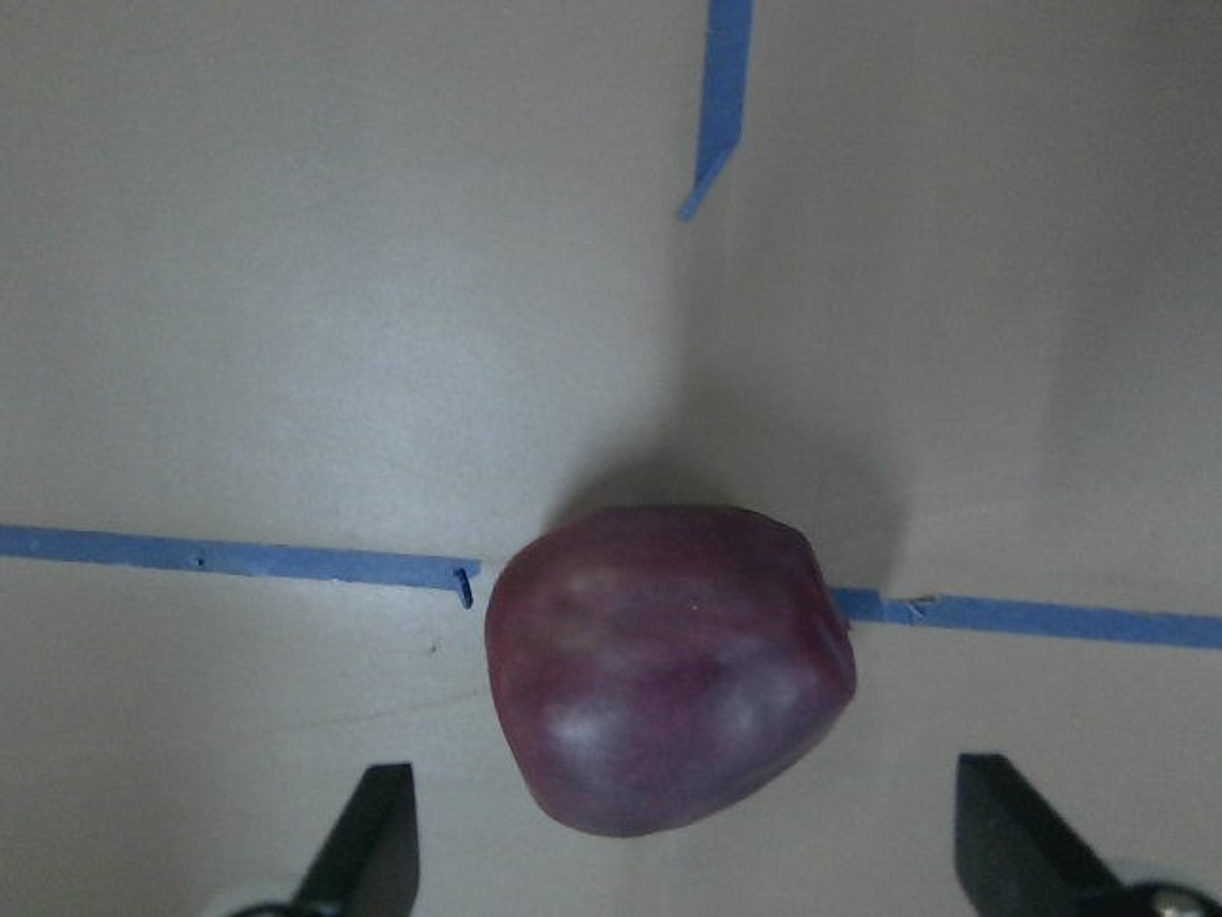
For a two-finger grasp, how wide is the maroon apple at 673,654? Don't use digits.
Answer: Eighty-one millimetres.
